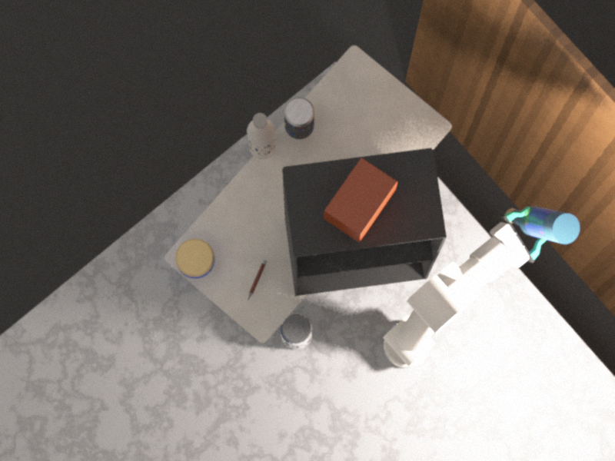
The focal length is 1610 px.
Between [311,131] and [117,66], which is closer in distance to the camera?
[311,131]

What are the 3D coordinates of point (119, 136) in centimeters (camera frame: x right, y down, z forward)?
(-52.1, -26.1, 445.1)

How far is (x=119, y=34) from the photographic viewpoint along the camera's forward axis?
4.507 m

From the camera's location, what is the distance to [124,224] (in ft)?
14.449

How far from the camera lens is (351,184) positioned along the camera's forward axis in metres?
2.993

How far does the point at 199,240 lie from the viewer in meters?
3.522

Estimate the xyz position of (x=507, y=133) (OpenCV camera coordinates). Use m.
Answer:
(0.498, -0.242, 3.996)

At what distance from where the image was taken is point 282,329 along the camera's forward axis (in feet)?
11.202

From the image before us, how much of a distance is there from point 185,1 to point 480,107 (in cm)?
98.0

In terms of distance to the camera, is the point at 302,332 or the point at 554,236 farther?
the point at 302,332

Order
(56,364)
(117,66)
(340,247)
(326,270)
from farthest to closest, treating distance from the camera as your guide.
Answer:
1. (117,66)
2. (56,364)
3. (326,270)
4. (340,247)

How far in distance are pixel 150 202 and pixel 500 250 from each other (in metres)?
1.479

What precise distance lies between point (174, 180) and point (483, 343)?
124.1 cm

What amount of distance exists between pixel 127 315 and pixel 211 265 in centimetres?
21.7

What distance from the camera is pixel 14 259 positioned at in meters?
4.385

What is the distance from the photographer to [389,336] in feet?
11.171

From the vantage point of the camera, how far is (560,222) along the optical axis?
10.268 feet
